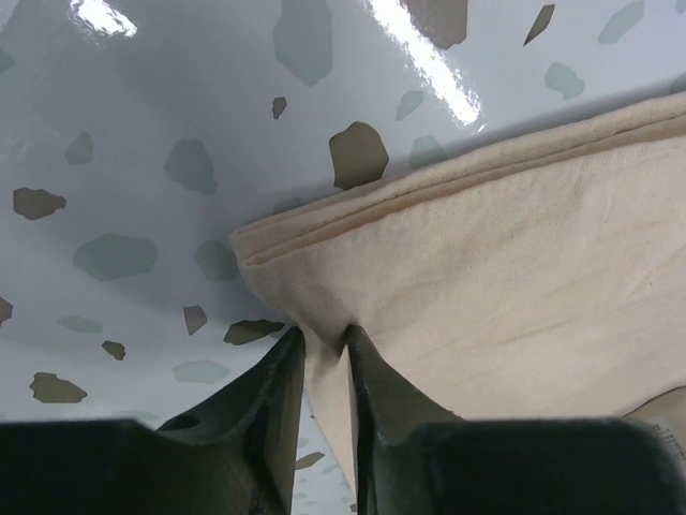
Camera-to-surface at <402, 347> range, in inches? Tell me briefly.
Depth: 6.5 in.
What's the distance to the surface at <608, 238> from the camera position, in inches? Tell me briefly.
I'd estimate 5.9 in.
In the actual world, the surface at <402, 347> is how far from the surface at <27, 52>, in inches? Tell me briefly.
5.5 in
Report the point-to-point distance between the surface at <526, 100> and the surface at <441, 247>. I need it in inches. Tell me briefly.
Around 1.9 in, point to point.
